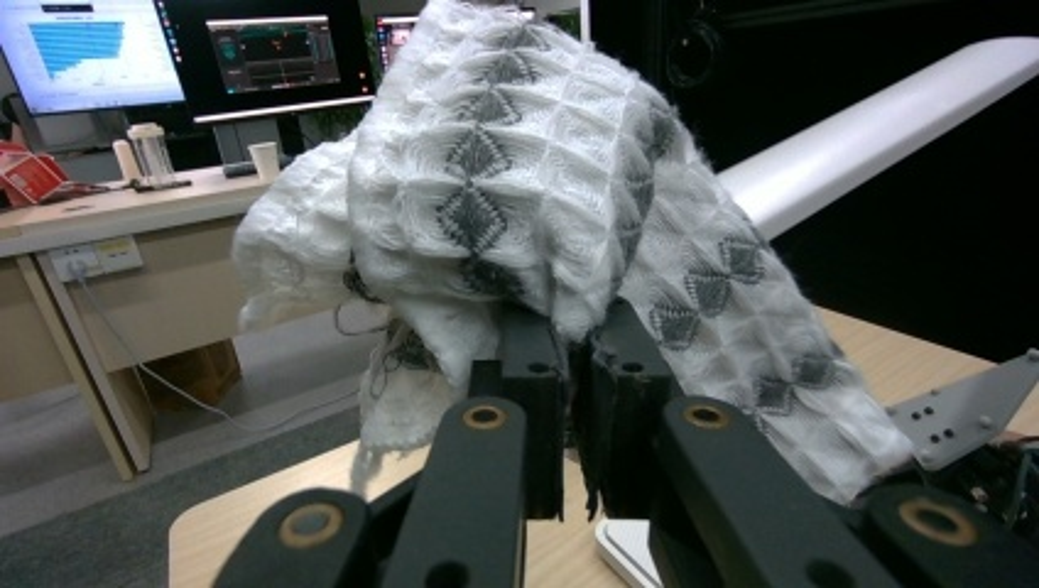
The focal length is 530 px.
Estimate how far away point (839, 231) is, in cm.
123.6
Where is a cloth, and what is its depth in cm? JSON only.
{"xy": [520, 177], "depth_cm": 9.1}
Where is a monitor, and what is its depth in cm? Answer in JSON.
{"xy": [268, 55], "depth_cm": 172.0}
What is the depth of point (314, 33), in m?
1.771
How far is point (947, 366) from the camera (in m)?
0.589
